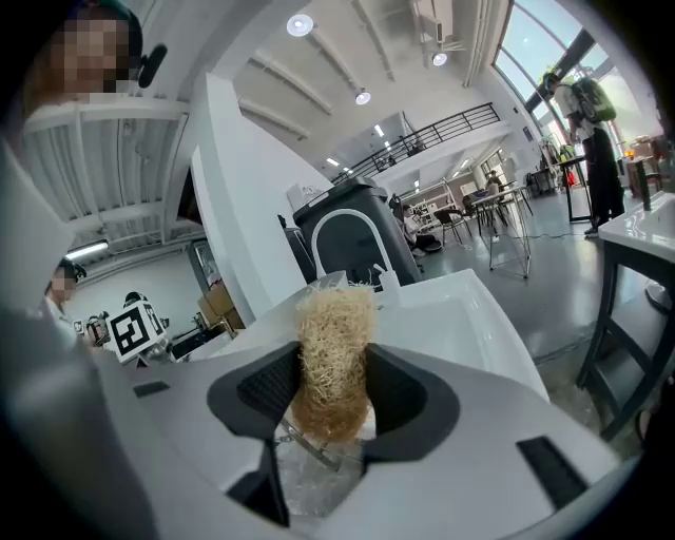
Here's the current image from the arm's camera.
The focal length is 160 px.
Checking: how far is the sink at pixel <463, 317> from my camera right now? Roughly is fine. ~31 cm
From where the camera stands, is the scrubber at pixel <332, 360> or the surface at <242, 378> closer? The surface at <242, 378>
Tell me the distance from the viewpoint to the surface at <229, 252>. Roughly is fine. ~70 cm
